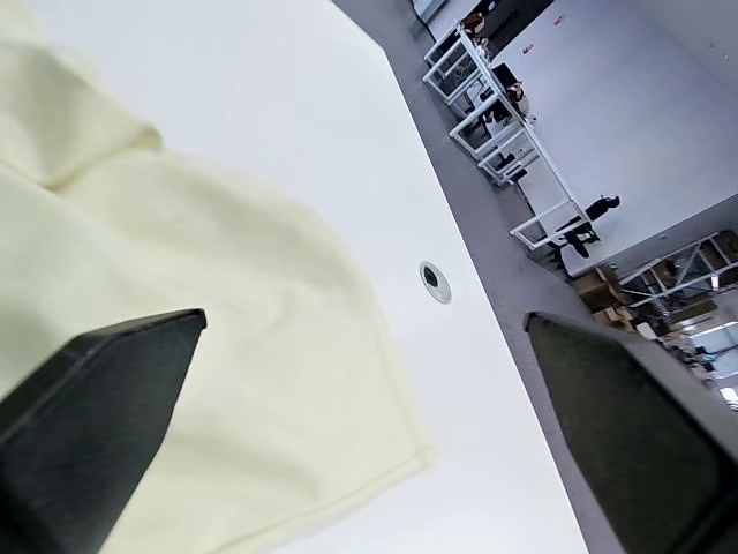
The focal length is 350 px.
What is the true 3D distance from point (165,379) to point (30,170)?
about 16.1 cm
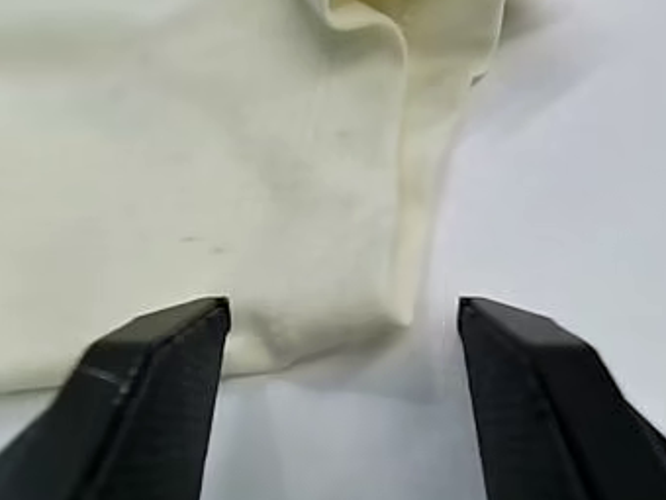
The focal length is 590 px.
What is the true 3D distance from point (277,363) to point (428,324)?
about 2.9 cm
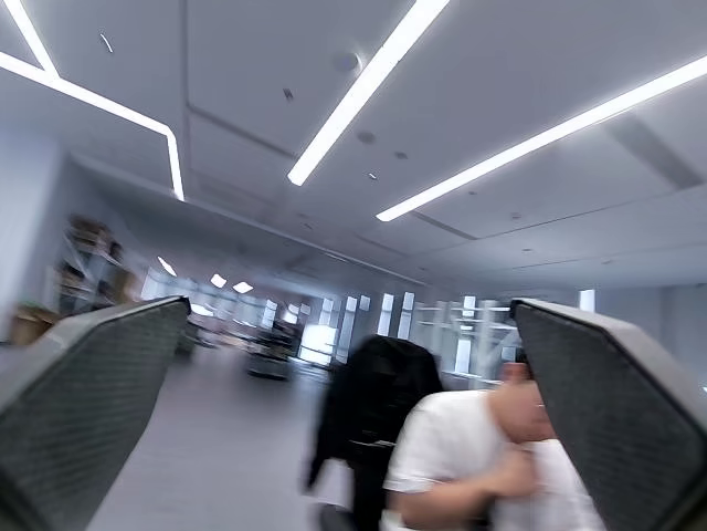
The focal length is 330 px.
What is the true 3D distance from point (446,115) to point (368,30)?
about 68.3 cm
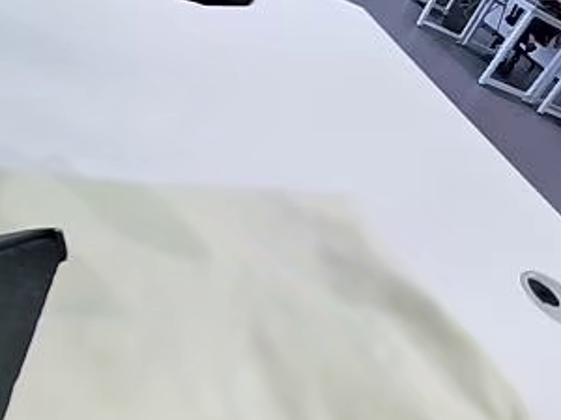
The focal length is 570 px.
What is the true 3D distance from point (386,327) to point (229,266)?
about 9.0 cm
